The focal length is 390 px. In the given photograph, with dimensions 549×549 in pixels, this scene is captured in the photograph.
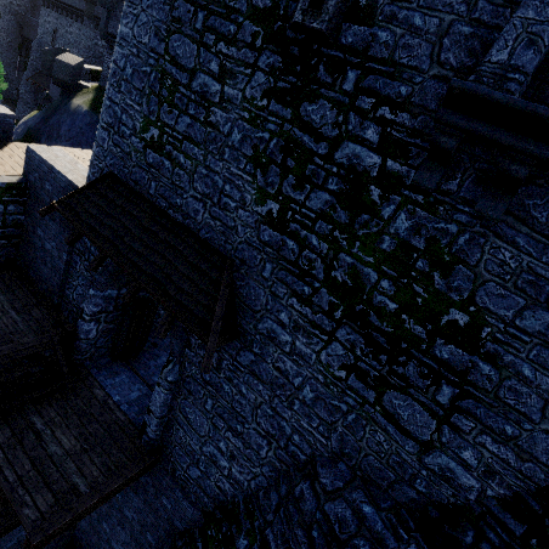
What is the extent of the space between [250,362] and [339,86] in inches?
210

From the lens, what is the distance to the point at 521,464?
18.3 ft

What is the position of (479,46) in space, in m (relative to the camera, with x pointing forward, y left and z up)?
(4.90, -2.66, 2.97)

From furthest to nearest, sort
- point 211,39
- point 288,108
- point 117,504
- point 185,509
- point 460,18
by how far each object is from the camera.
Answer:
point 117,504 > point 185,509 > point 211,39 > point 288,108 > point 460,18

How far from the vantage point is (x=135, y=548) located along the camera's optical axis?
438 inches

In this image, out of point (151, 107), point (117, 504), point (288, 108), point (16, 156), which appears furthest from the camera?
point (16, 156)

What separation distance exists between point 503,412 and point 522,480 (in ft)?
3.08

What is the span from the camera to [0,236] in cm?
1165

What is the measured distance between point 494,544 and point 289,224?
5.54 metres

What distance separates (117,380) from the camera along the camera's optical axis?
11267mm

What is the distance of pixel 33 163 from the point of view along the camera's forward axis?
1112 cm

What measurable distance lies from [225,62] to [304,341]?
5.41m

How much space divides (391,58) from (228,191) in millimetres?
3627

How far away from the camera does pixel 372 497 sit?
6725mm

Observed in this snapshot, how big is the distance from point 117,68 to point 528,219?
349 inches

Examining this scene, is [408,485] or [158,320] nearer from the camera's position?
[408,485]

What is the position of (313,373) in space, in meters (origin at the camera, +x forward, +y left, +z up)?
(7.14, -0.70, -1.75)

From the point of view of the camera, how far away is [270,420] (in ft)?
25.9

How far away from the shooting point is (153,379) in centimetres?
1183

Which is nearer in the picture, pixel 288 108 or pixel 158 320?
pixel 288 108

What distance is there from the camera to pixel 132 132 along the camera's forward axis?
8740 mm

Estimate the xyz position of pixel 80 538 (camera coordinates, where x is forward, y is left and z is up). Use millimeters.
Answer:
(12814, 6119, -8272)

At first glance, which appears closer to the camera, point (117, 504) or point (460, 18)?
point (460, 18)
